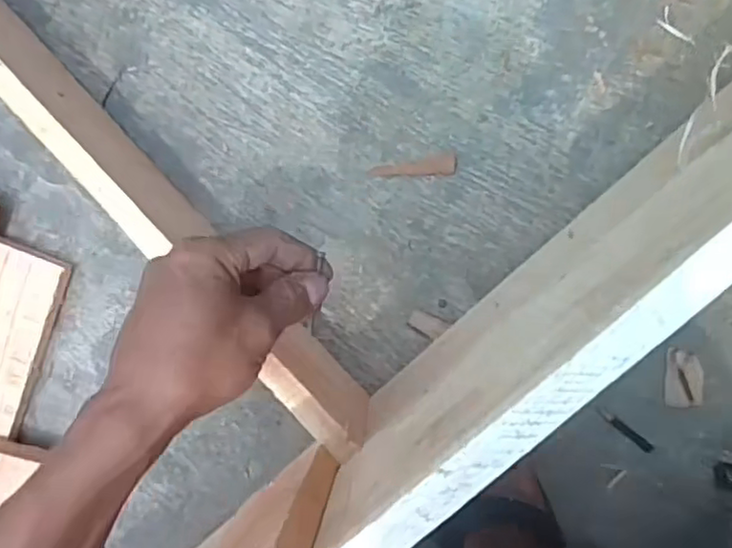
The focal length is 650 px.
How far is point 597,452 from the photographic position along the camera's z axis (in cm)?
55.8

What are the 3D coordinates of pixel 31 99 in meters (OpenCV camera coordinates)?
(-0.219, -0.114, 0.423)

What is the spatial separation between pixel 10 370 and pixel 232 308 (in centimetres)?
32.9

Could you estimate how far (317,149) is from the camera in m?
0.543

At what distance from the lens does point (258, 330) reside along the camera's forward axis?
320mm

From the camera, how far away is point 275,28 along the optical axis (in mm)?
532

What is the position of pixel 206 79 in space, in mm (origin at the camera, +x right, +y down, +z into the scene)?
(-132, -161, 537)

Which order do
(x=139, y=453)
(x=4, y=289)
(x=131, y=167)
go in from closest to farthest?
(x=139, y=453) < (x=131, y=167) < (x=4, y=289)

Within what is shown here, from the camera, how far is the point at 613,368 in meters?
0.278

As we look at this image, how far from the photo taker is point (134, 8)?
0.535 meters

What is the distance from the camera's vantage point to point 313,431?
439 mm

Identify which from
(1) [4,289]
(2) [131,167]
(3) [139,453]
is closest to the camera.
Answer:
(3) [139,453]

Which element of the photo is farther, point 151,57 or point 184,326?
point 151,57

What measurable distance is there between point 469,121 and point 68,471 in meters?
0.396

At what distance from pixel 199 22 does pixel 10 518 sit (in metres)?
0.411

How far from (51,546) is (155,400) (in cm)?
6.8

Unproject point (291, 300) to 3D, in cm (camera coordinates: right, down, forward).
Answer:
(-3.9, 1.4, 34.4)

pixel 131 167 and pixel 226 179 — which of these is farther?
pixel 226 179

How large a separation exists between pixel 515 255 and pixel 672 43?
0.210 meters

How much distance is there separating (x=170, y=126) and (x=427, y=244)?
0.236m

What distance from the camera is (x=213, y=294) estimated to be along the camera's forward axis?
1.006 ft

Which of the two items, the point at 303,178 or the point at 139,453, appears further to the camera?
the point at 303,178

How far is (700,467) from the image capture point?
0.556m
